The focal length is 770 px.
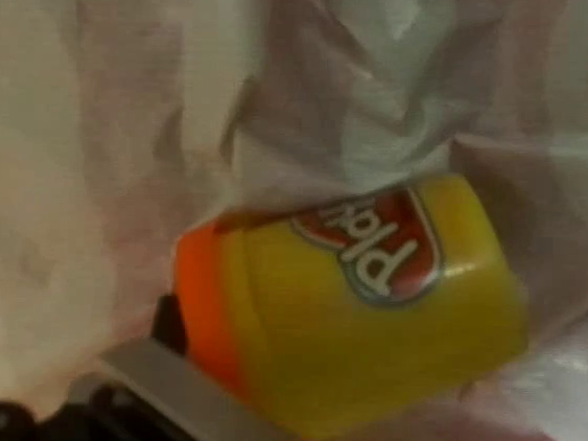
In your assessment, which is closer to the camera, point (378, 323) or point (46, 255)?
point (378, 323)

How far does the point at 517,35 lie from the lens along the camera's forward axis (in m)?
0.134

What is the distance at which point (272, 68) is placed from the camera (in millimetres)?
137

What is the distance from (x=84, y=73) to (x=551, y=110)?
8.6 centimetres

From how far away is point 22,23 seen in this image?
14.1cm

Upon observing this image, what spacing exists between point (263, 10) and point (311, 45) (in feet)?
0.035

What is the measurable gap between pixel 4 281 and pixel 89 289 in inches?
0.75

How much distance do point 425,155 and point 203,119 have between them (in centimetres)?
4.2

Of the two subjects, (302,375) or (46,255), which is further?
(46,255)

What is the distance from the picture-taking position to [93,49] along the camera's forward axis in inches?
5.66

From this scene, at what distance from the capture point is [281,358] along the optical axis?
0.130m

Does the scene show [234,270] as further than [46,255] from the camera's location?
No

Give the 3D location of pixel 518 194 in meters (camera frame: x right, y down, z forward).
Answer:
(0.041, -0.005, 0.143)

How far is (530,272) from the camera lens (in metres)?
0.148

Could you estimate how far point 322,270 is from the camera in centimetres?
13.3

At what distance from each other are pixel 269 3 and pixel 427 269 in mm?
53

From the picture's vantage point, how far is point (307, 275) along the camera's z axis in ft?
0.435

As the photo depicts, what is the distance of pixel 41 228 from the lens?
0.160m

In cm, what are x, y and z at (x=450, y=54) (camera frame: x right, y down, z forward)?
(2.8, -2.9, 13.7)

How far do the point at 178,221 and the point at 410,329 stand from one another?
5.4cm

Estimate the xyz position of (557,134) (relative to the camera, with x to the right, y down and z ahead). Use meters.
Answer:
(0.046, -0.015, 0.137)
